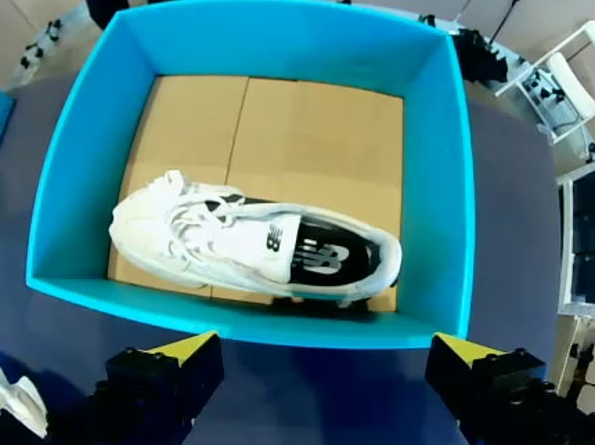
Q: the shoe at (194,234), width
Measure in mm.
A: The shoe at (194,234): about 70mm.
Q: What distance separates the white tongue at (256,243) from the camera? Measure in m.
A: 0.22m from the camera.
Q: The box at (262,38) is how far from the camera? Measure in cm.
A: Maybe 27cm.
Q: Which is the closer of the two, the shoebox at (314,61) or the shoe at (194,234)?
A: the shoe
